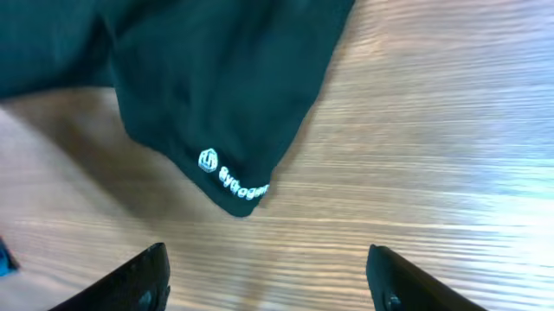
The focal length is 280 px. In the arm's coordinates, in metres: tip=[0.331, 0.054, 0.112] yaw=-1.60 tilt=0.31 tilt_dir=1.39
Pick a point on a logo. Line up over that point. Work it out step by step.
Logo: at (209, 155)
Going straight down, the gripper lands at: (326, 141)
Offset right in the picture ≈ -0.095 m
Offset up in the picture ≈ -0.020 m
Picture right, in the arm's axes = (cos(yaw), sin(yaw)) = (cos(-1.60), sin(-1.60)) = (-0.029, -1.000)
Picture up, in the arm's axes = (-sin(yaw), cos(yaw)) = (1.000, -0.029)
Move = offset right · picture right + offset up · picture up = -0.095 · (-0.029, -1.000) + (-0.020) · (1.000, -0.029) = (-0.017, 0.096) m
New position = tip + move = (0.331, 0.054) + (-0.017, 0.096) = (0.314, 0.150) m
Distance to move = √((-0.017)² + 0.096²) = 0.097 m
Lined up already (within 0.02 m)? 0.097 ≥ 0.02, so no
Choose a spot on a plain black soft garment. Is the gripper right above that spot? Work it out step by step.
Plain black soft garment: at (212, 64)
Going straight down, the gripper lands at: (326, 141)
Offset right in the picture ≈ -0.090 m
Offset up in the picture ≈ 0.052 m
Picture right, in the arm's axes = (cos(yaw), sin(yaw)) = (cos(-1.60), sin(-1.60)) = (-0.029, -1.000)
Picture up, in the arm's axes = (-sin(yaw), cos(yaw)) = (1.000, -0.029)
Move = offset right · picture right + offset up · picture up = -0.090 · (-0.029, -1.000) + 0.052 · (1.000, -0.029) = (0.055, 0.088) m
New position = tip + move = (0.331, 0.054) + (0.055, 0.088) = (0.386, 0.142) m
Distance to move = √(0.055² + 0.088²) = 0.104 m
Lined up (within 0.02 m)? 0.104 ≥ 0.02, so no
